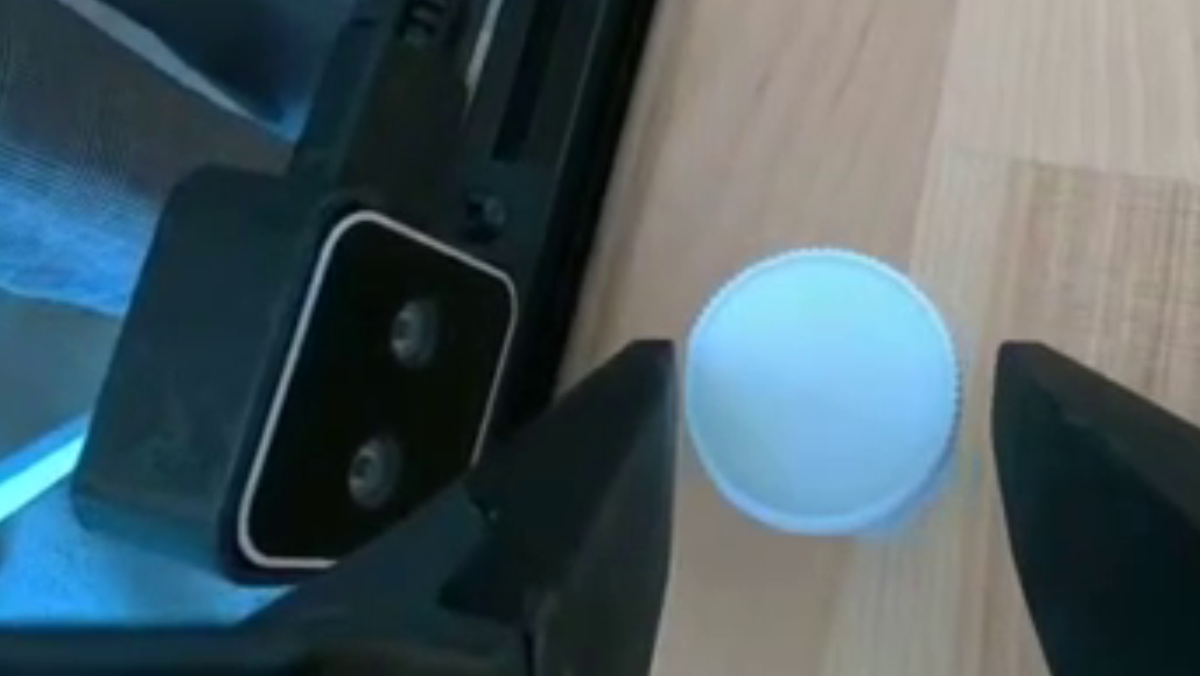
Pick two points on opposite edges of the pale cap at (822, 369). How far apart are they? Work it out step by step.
True size ≈ 2.7 cm
Edges: (822, 250), (822, 534)
Size in pixels = 534 − 250 = 284 px
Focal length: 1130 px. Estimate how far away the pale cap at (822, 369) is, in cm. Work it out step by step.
Distance = focal length × true size / size in pixels = 1130 × 2.7 / 284 = 10.7 cm
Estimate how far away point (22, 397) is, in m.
1.051
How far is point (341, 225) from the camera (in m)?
0.131
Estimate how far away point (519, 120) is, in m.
0.176
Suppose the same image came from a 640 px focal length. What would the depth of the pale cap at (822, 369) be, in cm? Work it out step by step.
Distance = focal length × true size / size in pixels = 640 × 2.7 / 284 = 6.1 cm
